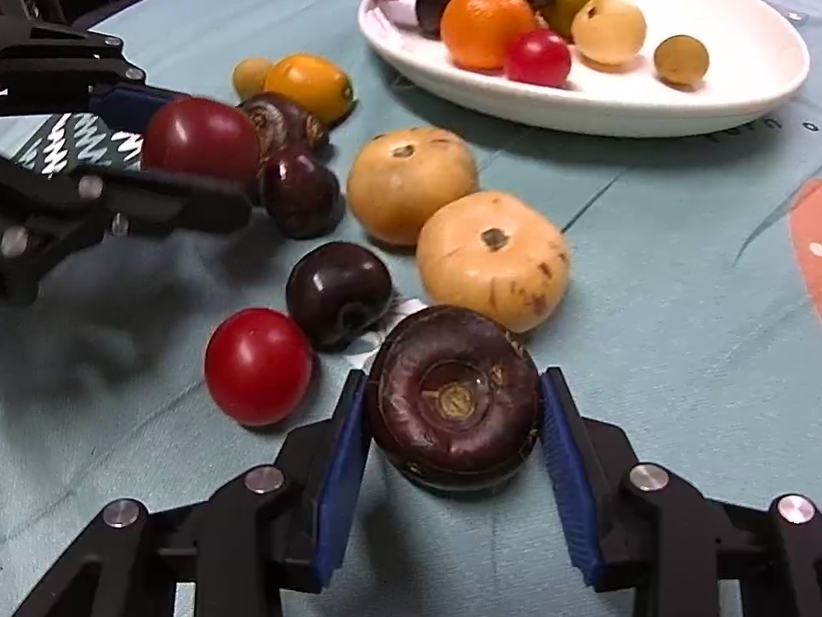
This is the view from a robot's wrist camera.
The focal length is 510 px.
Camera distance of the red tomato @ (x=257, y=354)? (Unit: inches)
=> about 4.8 in
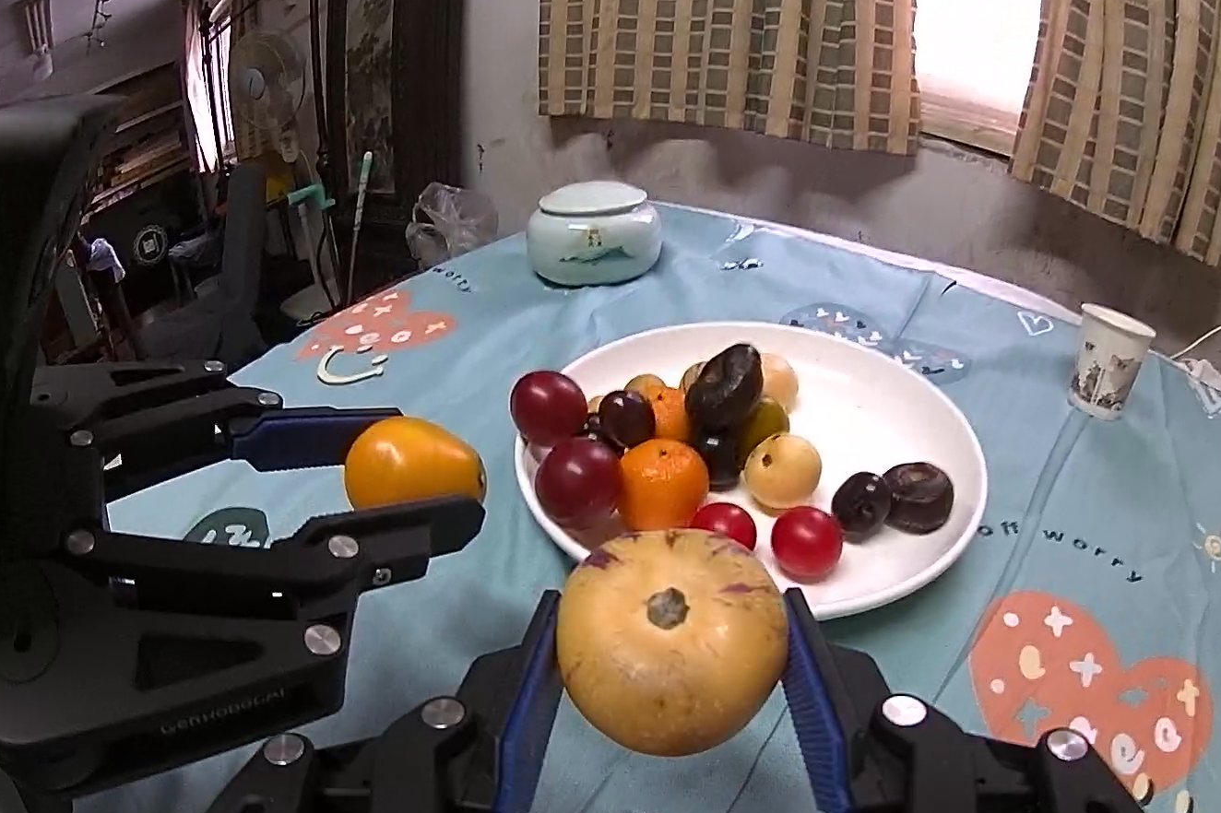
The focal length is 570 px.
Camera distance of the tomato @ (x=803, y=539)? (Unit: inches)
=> about 9.5 in
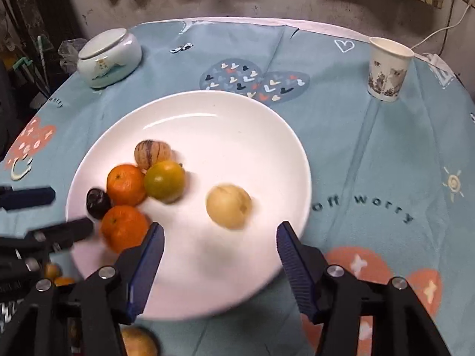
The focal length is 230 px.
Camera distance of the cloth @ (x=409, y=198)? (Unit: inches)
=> about 7.3 in
